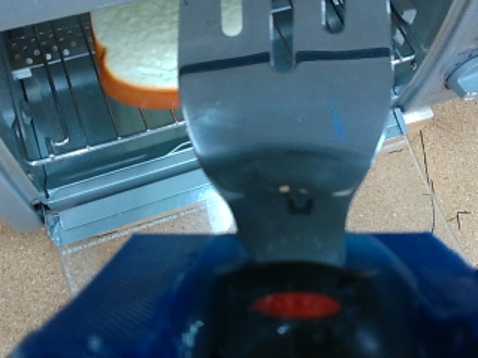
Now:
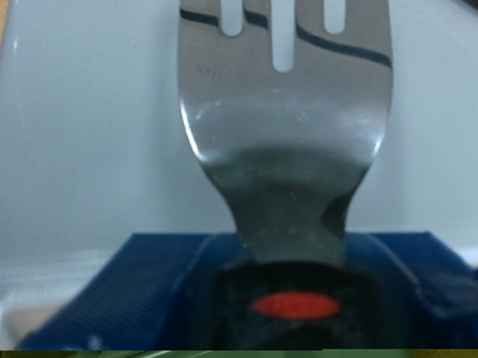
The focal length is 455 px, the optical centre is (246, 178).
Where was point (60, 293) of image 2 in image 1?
out of view
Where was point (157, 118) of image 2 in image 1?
out of view
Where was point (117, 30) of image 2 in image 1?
out of view
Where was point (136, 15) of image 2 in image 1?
out of view
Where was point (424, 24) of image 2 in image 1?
out of view
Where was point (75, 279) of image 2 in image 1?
out of view
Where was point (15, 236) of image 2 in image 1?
out of view
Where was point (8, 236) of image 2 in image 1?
out of view
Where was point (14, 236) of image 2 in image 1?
out of view
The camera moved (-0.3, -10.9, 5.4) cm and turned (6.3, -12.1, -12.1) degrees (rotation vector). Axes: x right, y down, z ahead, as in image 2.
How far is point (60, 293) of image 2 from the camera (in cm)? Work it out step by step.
Same point in image 1: out of view, so can't triangulate
Depth by eye ~ 14.3 cm
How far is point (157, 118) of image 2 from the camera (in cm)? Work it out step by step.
Same point in image 1: out of view, so can't triangulate
Depth by eye ~ 17.2 cm
